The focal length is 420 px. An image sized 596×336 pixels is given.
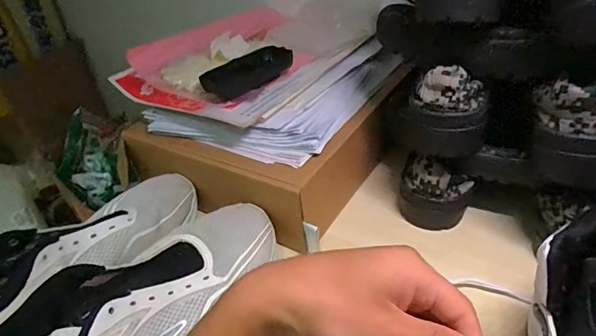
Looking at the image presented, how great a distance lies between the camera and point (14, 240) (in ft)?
1.15

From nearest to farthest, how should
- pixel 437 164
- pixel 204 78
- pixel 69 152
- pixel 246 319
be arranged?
pixel 246 319
pixel 437 164
pixel 204 78
pixel 69 152

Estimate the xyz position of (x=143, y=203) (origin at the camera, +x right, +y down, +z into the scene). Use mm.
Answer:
(-159, 37, 429)

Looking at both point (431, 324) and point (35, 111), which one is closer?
point (431, 324)

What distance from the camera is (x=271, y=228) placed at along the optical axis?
39.6 centimetres

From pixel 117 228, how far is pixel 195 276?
96 millimetres

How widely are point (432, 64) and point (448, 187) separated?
0.401 feet

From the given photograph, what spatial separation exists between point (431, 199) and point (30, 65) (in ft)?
3.54

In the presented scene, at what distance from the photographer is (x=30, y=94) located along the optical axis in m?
1.08

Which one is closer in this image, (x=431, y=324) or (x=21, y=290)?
(x=431, y=324)

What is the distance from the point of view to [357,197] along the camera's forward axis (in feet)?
1.61

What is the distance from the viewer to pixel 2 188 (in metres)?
0.91

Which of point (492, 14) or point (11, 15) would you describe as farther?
point (11, 15)

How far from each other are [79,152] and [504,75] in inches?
26.07

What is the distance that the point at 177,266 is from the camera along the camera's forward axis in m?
0.35

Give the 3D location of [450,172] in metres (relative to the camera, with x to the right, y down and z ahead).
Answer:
(0.147, 0.004, 0.402)

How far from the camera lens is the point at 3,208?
895 mm

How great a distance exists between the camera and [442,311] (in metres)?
0.23

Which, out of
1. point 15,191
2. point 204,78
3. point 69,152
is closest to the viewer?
point 204,78

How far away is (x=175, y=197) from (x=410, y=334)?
291mm

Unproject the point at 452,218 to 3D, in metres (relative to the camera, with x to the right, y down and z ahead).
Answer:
(0.161, 0.053, 0.434)

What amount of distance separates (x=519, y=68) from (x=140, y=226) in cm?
36.2

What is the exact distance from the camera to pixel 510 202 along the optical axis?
40.8 cm
